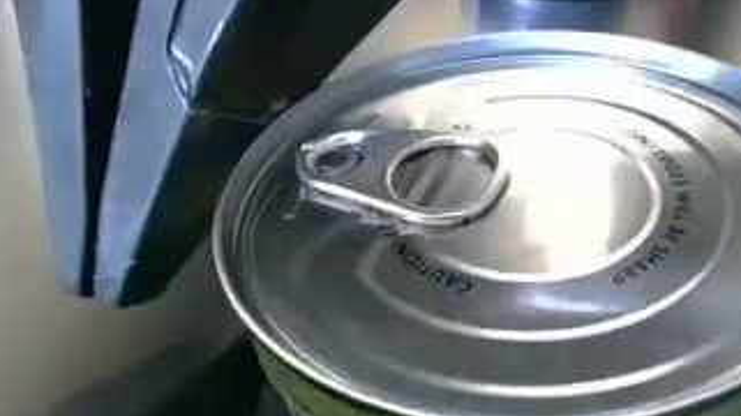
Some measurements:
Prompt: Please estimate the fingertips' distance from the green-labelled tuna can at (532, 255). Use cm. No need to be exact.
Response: 2 centimeters.

